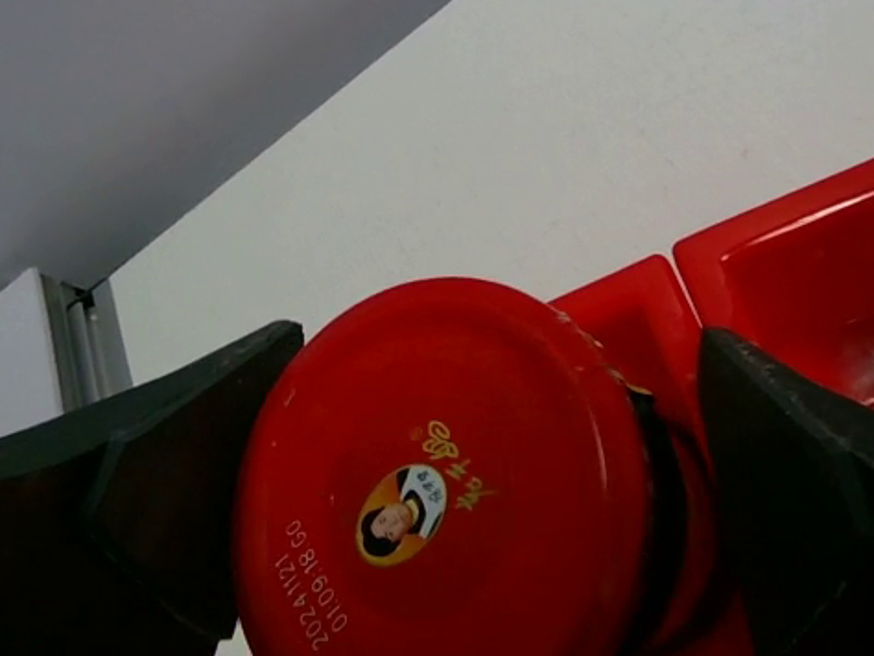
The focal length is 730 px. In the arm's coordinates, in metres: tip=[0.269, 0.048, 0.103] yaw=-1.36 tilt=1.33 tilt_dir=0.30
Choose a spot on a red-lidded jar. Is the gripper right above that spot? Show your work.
Red-lidded jar: pixel (463, 487)
Where the gripper would land: (600, 393)
Error right in the image ≈ 0.017 m, after correcting for the viewing angle (in raw pixels, the point is left of the landing spot)
Error up in the image ≈ -0.040 m
Image right, in the arm's axes = (cos(yaw), sin(yaw)) = (cos(-1.36), sin(-1.36)) = (0.209, -0.978)
Image up, in the arm's axes = (-sin(yaw), cos(yaw)) = (0.978, 0.209)
Move = error right · image right + error up · image up = 0.017 · (0.209, -0.978) + (-0.040) · (0.978, 0.209) = (-0.036, -0.025) m
Goal = tip + move = (0.269, 0.048) + (-0.036, -0.025) = (0.233, 0.023) m
Distance to move = √((-0.036)² + (-0.025)²) = 0.044 m
Lined up (within 0.02 m)? 0.044 ≥ 0.02, so no
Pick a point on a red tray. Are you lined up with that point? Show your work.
Red tray: pixel (808, 275)
Where the gripper would land: (600, 393)
Error right in the image ≈ 0.064 m
Error up in the image ≈ 0.013 m
Image right, in the arm's axes = (cos(yaw), sin(yaw)) = (cos(-1.36), sin(-1.36)) = (0.209, -0.978)
Image up, in the arm's axes = (-sin(yaw), cos(yaw)) = (0.978, 0.209)
Move = error right · image right + error up · image up = 0.064 · (0.209, -0.978) + 0.013 · (0.978, 0.209) = (0.026, -0.060) m
Goal = tip + move = (0.269, 0.048) + (0.026, -0.060) = (0.295, -0.012) m
Distance to move = √(0.026² + (-0.060)²) = 0.065 m
Lined up (within 0.02 m)? 0.065 ≥ 0.02, so no
